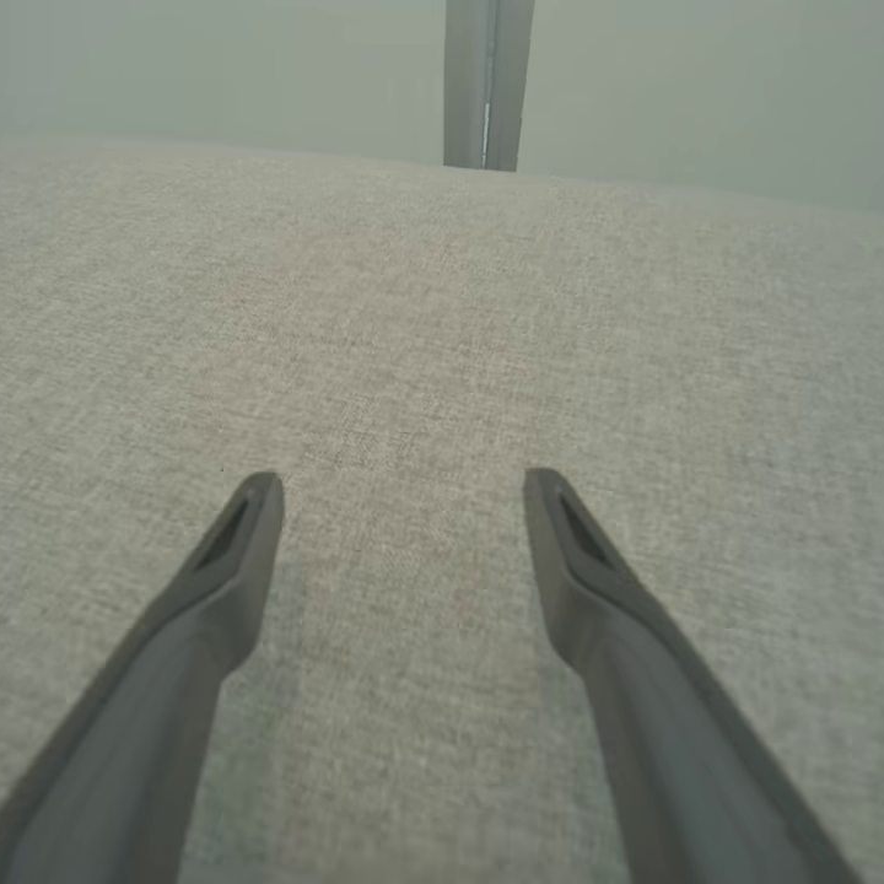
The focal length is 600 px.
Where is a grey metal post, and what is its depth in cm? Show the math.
Location: (486, 79)
Opposite edges: (443, 83), (524, 86)
Size in the image = √((524 − 443)² + (86 − 83)²) = 81 px
Physical size ≈ 6.5 cm
Distance = focal length × physical size ÷ size in the image = 600 × 6.5 ÷ 81 = 48.1 cm
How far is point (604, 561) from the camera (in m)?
0.088
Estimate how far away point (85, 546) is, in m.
0.123
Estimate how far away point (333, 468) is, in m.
0.131
